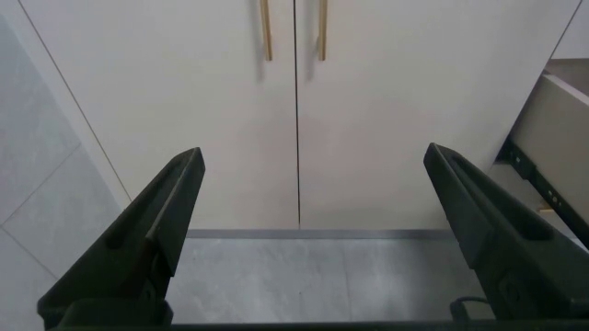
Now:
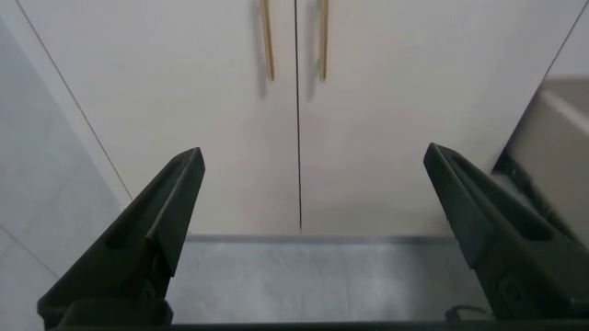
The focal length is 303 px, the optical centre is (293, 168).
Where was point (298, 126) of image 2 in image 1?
[297, 113]
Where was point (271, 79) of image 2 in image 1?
[269, 61]
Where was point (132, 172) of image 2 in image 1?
[126, 162]
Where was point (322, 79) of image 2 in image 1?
[321, 60]
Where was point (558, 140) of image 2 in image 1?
[563, 125]
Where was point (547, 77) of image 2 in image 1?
[550, 61]
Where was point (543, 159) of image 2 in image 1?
[548, 145]
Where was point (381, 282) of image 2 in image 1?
[382, 278]
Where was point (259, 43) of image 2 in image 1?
[256, 24]
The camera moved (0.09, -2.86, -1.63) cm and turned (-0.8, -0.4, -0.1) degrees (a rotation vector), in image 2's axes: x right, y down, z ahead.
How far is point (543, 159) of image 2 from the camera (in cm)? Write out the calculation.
Match in image 1: (548, 145)
Lens distortion: small
Corrected for the turn = (548, 145) rotated by (0.8, 0.4, 0.1) degrees = (552, 141)
Shift in y = 141 - 159 = -18 px
Pixels from centre = 141 - 168 = -27 px
Depth = (focal length · move down - pixels from centre · move ahead) / shift = (303 · (-2.86) - (-27) · (-1.63)) / (-18) = (-866.58 - 44.01) / (-18) = -910.59 / (-18) = 50.6 cm
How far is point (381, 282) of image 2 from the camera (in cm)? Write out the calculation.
Match in image 1: (382, 278)
Lens distortion: small
Corrected for the turn = (382, 278) rotated by (0.8, 0.4, 0.1) degrees = (384, 274)
Shift in y = 274 - 282 = -8 px, too small to triangulate
Depth ≈ 76.4 cm
